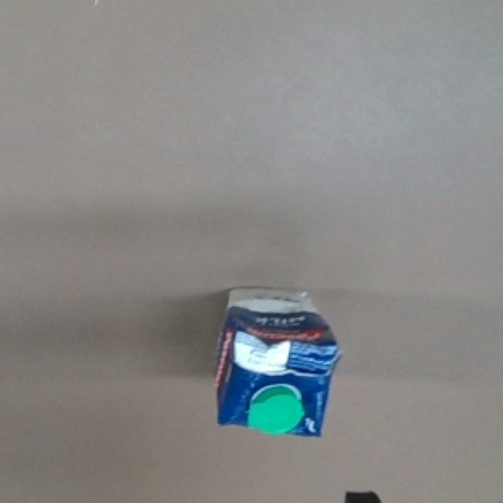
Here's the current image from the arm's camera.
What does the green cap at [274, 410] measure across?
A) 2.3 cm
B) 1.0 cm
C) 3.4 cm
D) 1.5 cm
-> C) 3.4 cm
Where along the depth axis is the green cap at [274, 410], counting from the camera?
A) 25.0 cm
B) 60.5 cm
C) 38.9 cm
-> C) 38.9 cm
